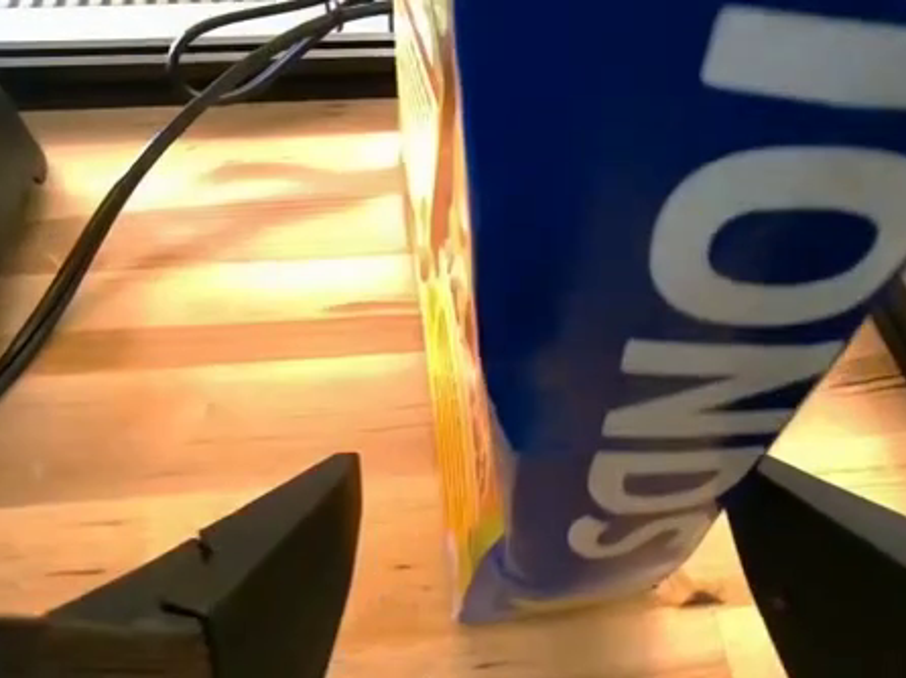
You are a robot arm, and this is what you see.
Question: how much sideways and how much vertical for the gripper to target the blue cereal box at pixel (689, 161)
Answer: 0.2 inches right, 2.1 inches up.

